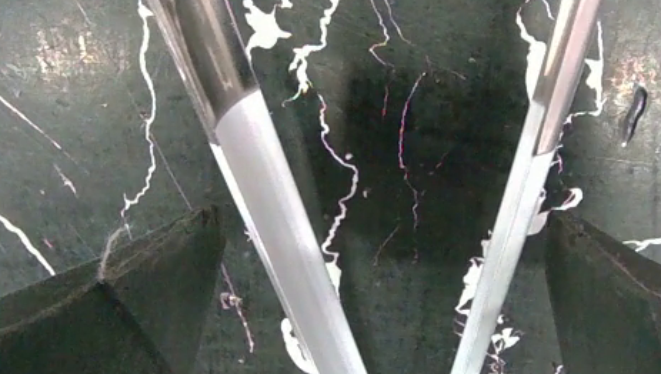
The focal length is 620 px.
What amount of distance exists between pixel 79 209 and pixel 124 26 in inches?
2.22

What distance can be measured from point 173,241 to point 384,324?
7.7 cm

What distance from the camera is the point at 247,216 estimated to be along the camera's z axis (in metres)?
0.161

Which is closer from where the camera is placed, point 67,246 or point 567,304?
point 567,304

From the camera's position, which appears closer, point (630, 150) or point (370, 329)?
point (630, 150)

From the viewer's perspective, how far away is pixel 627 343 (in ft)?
0.291

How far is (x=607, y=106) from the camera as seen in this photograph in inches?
5.44

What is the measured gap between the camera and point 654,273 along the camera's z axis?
95 mm

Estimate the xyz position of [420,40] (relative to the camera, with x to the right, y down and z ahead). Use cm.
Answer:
(2.1, -3.4, 14.0)

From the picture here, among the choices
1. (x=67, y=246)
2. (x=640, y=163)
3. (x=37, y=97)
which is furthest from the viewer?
(x=67, y=246)

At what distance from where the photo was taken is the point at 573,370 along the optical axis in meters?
0.120

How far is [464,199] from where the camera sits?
0.157 metres

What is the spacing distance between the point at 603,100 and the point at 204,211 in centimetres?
9.7

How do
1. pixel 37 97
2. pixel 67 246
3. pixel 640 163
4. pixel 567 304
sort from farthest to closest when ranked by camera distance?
pixel 67 246, pixel 37 97, pixel 640 163, pixel 567 304

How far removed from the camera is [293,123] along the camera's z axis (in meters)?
0.157

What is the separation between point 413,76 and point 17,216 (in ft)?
0.395

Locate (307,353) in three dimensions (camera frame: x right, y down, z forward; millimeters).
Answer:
(-6, 46, 178)

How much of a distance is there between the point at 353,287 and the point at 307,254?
0.066 ft

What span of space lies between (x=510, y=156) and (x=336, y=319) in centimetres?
6.6

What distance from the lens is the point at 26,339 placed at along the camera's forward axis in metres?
0.081

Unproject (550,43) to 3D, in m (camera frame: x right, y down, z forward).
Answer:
(0.050, -0.032, 0.133)

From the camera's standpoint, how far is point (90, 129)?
0.170 metres

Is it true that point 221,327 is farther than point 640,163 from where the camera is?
Yes
